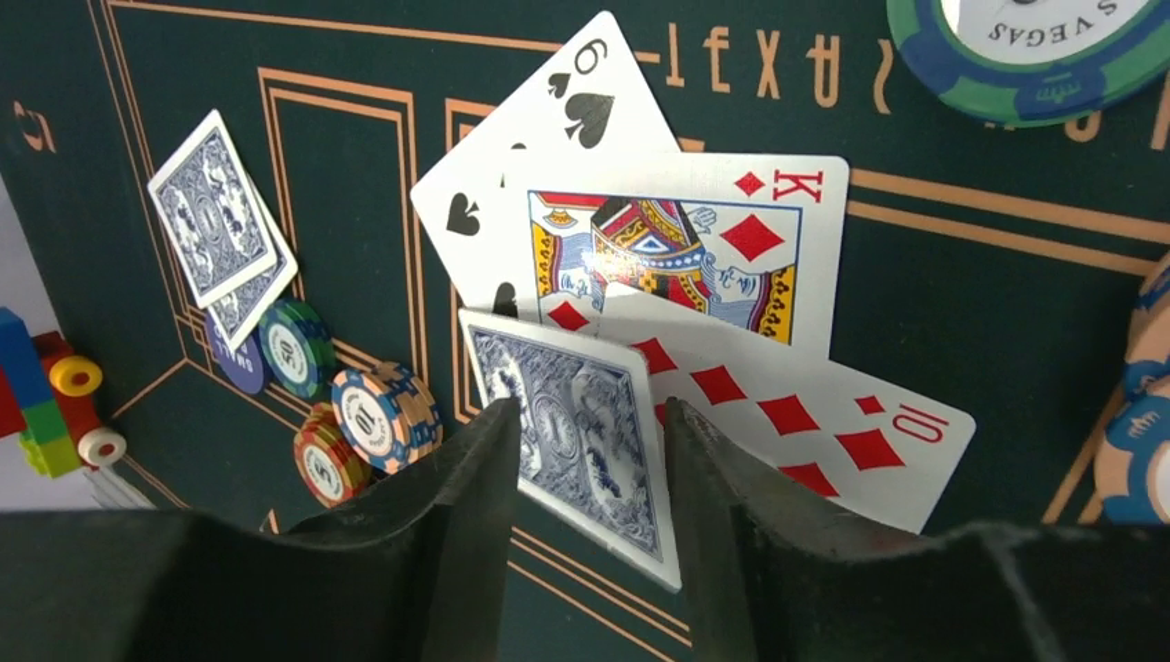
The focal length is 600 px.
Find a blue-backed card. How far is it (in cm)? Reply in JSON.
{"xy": [200, 189], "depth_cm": 25.6}
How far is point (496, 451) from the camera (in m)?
0.118
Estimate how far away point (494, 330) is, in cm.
17.5
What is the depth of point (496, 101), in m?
0.156
